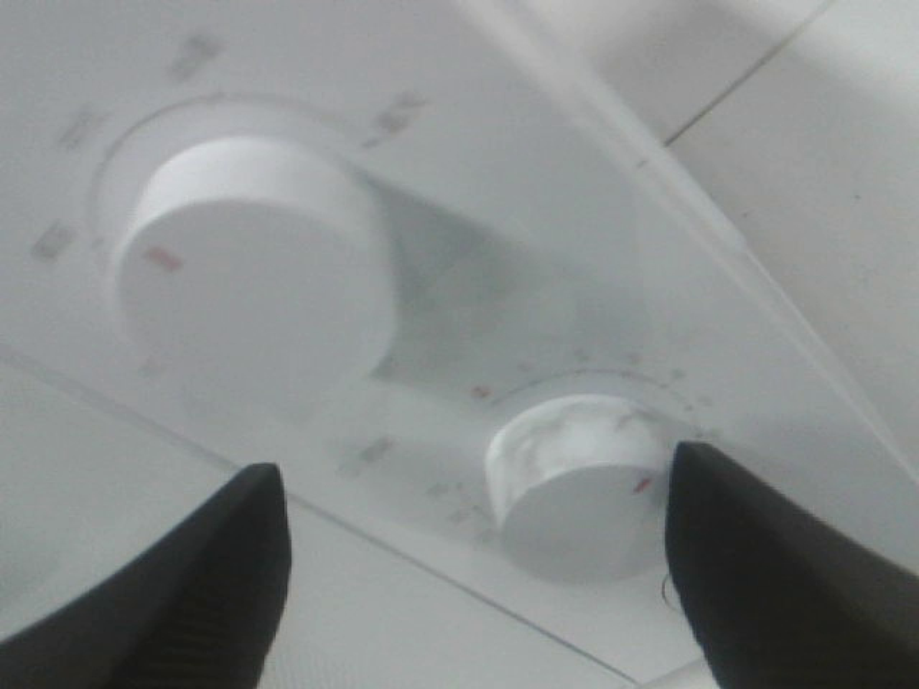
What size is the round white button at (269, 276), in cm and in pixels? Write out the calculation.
Real size ~ 3.7 cm
Opposite edges: (135, 209), (390, 336)
Apparent size = sqrt((390 - 135)**2 + (336 - 209)**2) = 285 px
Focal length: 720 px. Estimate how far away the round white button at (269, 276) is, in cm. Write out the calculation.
Distance = focal length * real size / apparent size = 720 * 3.7 / 285 = 9.3 cm
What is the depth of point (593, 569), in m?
0.14
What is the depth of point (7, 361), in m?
0.12
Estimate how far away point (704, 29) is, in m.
0.44
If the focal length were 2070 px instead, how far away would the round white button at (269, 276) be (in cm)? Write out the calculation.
Distance = focal length * real size / apparent size = 2070 * 3.7 / 285 = 26.9 cm
